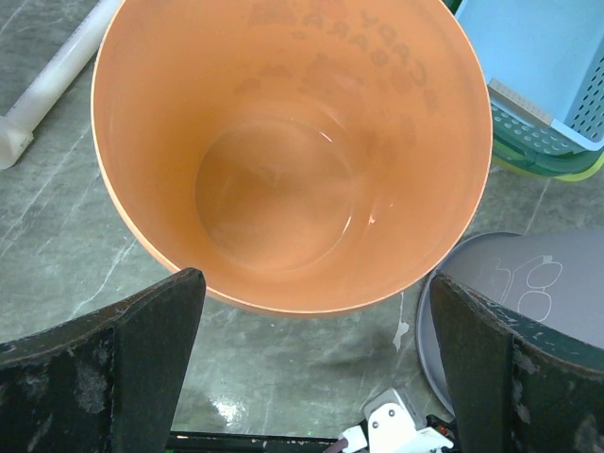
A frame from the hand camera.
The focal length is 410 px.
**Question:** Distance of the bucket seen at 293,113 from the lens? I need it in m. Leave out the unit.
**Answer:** 0.455

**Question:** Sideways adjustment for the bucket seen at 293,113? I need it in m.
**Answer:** 0.041 to the left

